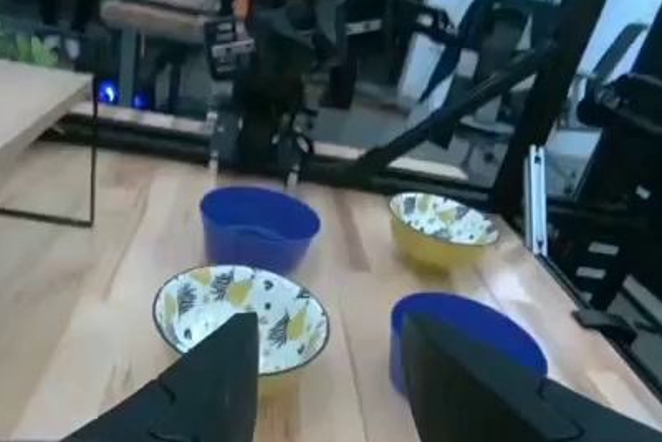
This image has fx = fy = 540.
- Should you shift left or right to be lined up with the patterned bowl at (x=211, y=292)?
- Left
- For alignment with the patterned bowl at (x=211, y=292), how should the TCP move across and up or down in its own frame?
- 70 mm to the left, then 122 mm down
